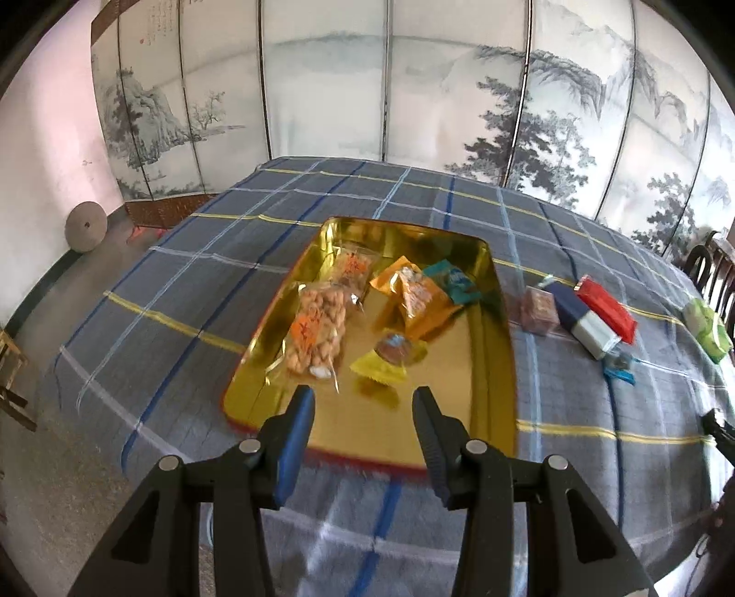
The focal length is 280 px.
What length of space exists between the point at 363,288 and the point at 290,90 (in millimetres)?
1079

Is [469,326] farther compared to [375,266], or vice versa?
[375,266]

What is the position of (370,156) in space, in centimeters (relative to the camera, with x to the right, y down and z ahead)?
(3.2, -65.3, 101.7)

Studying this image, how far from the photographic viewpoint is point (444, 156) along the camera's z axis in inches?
36.08

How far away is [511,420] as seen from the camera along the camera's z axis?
0.146 m

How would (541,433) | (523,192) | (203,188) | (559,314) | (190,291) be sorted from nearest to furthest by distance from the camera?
(541,433) < (559,314) < (190,291) < (523,192) < (203,188)

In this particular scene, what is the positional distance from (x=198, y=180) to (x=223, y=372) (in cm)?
151.4

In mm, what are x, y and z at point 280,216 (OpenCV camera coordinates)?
(-123, -152, 397)

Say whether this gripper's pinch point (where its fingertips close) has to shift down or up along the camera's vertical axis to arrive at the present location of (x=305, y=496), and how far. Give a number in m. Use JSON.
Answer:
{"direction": "down", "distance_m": 0.082}

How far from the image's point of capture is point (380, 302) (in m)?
0.274

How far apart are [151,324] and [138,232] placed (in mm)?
2125

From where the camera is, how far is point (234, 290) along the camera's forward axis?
0.285 m

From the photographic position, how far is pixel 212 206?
442 mm

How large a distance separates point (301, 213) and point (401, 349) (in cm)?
29.2

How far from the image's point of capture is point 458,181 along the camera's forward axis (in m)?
0.535

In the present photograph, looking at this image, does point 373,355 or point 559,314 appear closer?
point 373,355

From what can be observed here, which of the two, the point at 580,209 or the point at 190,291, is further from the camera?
the point at 580,209

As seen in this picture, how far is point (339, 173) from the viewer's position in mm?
532

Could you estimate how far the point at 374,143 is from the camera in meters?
0.972

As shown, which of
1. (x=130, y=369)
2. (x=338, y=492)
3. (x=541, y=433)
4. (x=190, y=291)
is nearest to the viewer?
(x=338, y=492)

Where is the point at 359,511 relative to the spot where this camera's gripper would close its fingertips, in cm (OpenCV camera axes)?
(-0.1, 8.8, 1.7)

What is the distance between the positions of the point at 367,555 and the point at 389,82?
1197 millimetres

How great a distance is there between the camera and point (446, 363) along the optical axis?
228 mm

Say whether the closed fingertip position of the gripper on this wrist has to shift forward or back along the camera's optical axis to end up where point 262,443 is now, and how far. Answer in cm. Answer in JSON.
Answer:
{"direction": "back", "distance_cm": 5.5}

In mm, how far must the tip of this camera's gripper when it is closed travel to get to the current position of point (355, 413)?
76

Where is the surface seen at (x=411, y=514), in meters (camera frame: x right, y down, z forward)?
(0.031, 0.126, 0.146)

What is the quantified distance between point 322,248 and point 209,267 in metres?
0.154
